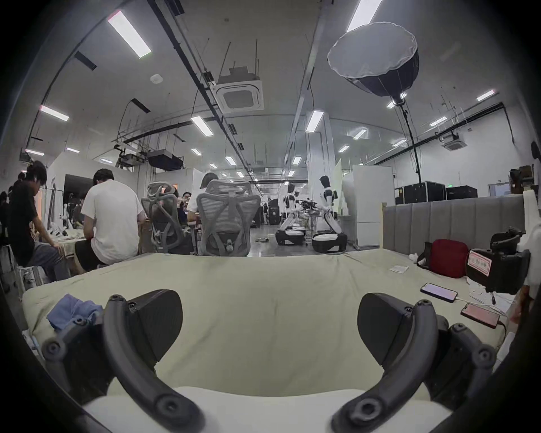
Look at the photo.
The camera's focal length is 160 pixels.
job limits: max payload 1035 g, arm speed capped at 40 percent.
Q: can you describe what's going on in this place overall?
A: it's a big indoor workspace with rows of ceiling lights, seen over a bed covered in a pale green sheet. a couple of people are over on the left near some mesh office chairs, and there's robot-looking equipment further back. some small items, including phones and a red bag, are lying on the right side of the bed.
Q: The olive-green bed located at (x=264, y=293) is how far from the camera? Report lengths in centimeters. Use a full sentence.
A: The scene depth at the olive-green bed located at (x=264, y=293) is 56.7 cm.
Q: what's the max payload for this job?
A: the max payload is 1035 g.
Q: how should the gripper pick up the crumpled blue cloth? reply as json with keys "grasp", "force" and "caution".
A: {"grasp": "pinch a raised fold near the middle and lift straight up", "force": "light but firm enough that the fabric doesn't slip", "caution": "avoid pinching the sheet underneath along with it"}
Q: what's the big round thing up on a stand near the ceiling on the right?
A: it looks like a studio light with a large round softbox on it.
